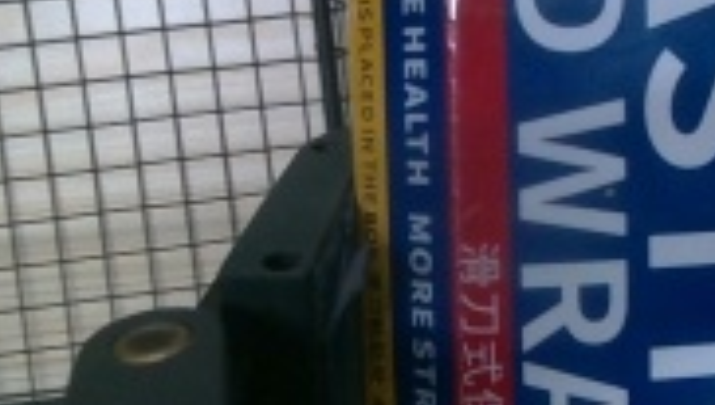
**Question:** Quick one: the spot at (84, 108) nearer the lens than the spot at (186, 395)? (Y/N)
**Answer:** N

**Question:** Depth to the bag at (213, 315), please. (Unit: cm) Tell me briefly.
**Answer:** I can't see the bag here.

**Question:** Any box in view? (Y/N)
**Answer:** Y

